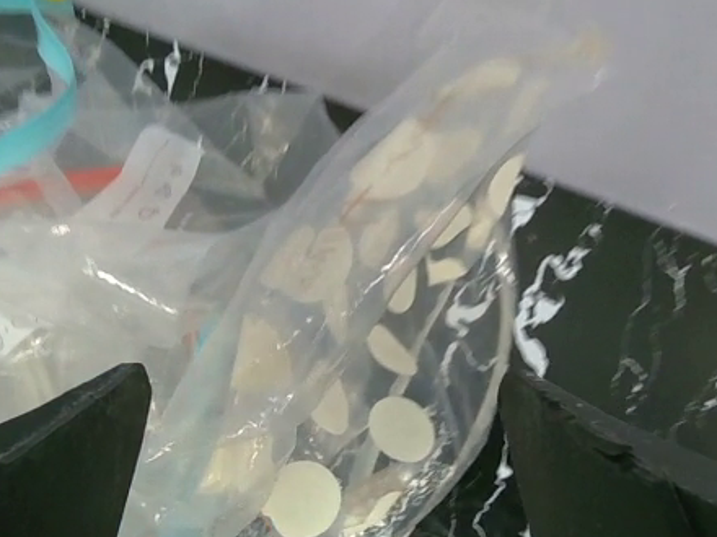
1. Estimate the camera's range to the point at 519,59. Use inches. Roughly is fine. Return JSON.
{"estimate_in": 12}
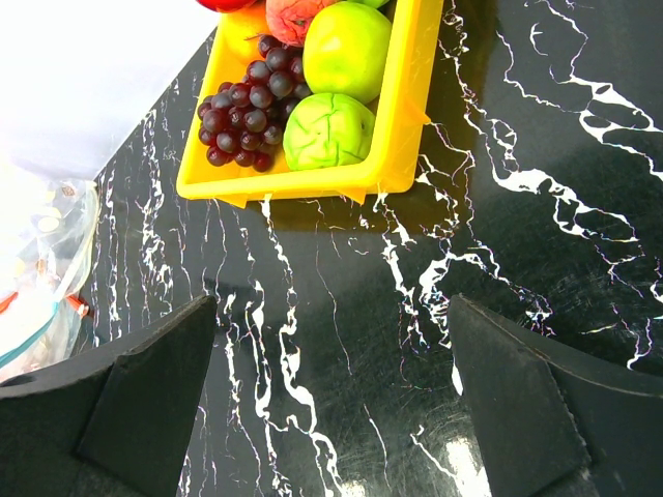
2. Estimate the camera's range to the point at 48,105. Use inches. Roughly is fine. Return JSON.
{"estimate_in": 24}
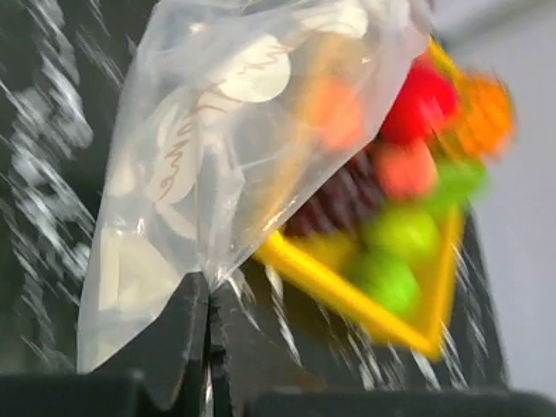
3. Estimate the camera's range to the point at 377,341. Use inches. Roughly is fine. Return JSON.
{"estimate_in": 24}
